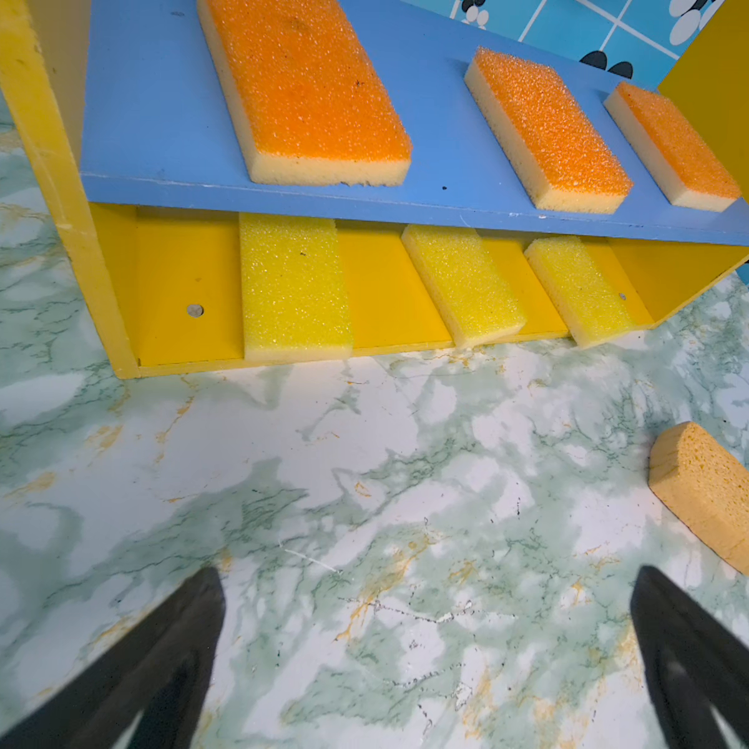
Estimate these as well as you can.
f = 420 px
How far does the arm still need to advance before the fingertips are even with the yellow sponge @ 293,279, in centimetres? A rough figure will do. 22
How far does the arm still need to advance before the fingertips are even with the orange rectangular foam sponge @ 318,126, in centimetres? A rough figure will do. 14
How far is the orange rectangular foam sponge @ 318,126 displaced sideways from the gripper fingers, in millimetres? left: 43
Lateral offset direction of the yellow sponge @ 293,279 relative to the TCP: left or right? left
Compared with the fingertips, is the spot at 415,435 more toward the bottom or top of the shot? top
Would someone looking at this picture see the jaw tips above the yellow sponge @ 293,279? no
